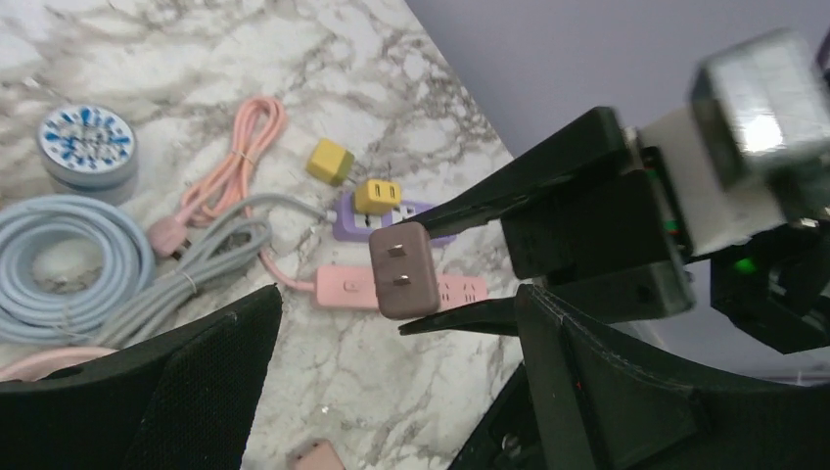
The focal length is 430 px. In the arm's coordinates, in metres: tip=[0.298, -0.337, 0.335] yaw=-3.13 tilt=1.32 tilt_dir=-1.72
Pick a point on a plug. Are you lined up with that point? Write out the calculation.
Plug: at (407, 294)
Where the gripper would land if lowered vertically: (228, 372)
Offset right in the image ≈ 0.023 m
Offset up in the image ≈ 0.011 m
Image right, in the arm's axes = (cos(yaw), sin(yaw)) = (cos(-3.13), sin(-3.13)) = (-1.000, -0.012)
Image up, in the arm's axes = (-sin(yaw), cos(yaw)) = (0.012, -1.000)
Move = offset right · image right + offset up · image up = 0.023 · (-1.000, -0.012) + 0.011 · (0.012, -1.000) = (-0.023, -0.011) m
New position = tip + move = (0.298, -0.337) + (-0.023, -0.011) = (0.275, -0.348) m
Length of the move = √((-0.023)² + (-0.011)²) = 0.025 m
Lined up (within 0.02 m)? 0.025 ≥ 0.02, so no
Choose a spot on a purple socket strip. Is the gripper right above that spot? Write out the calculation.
Purple socket strip: at (352, 229)
Where the gripper would land if lowered vertically: (228, 372)
Offset right in the image ≈ 0.101 m
Offset up in the image ≈ 0.157 m
Image right, in the arm's axes = (cos(yaw), sin(yaw)) = (cos(-3.13), sin(-3.13)) = (-1.000, -0.012)
Image up, in the arm's axes = (-sin(yaw), cos(yaw)) = (0.012, -1.000)
Move = offset right · image right + offset up · image up = 0.101 · (-1.000, -0.012) + 0.157 · (0.012, -1.000) = (-0.099, -0.158) m
New position = tip + move = (0.298, -0.337) + (-0.099, -0.158) = (0.199, -0.495) m
Length of the move = √((-0.099)² + (-0.158)²) = 0.186 m
Lined up (within 0.02 m)? 0.186 ≥ 0.02, so no
